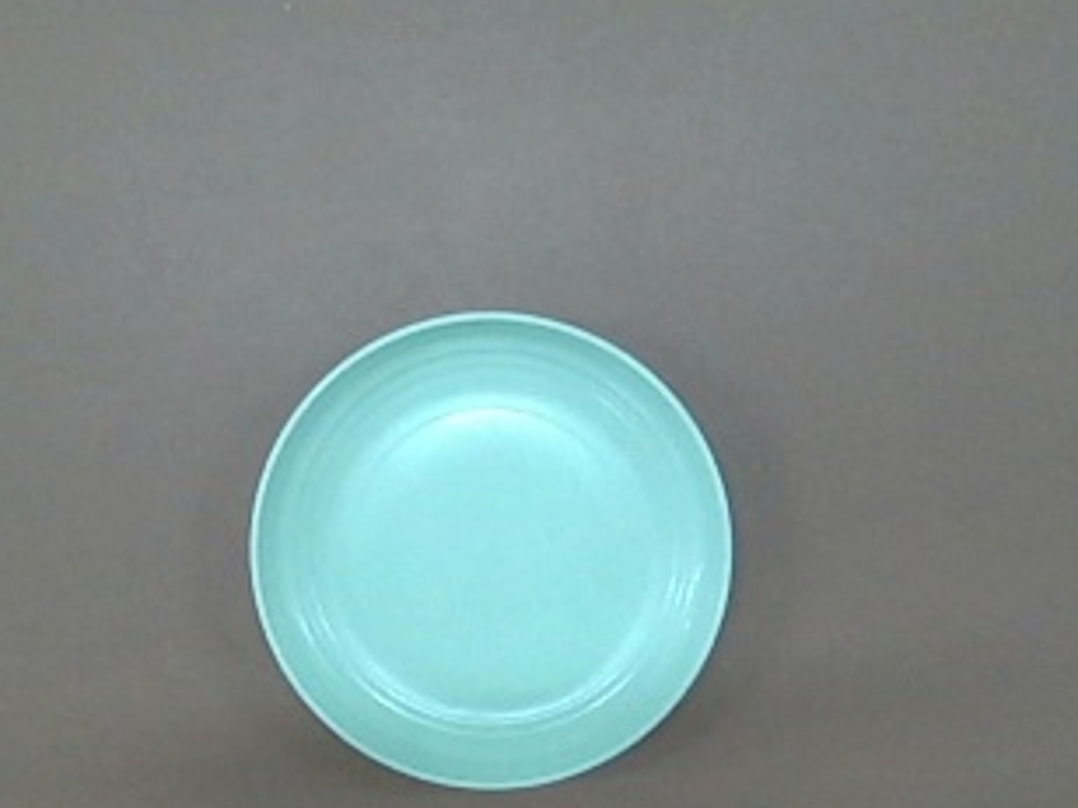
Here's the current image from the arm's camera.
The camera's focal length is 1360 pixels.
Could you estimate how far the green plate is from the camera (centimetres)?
Approx. 57.7 cm
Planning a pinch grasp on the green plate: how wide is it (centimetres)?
Approx. 19.6 cm
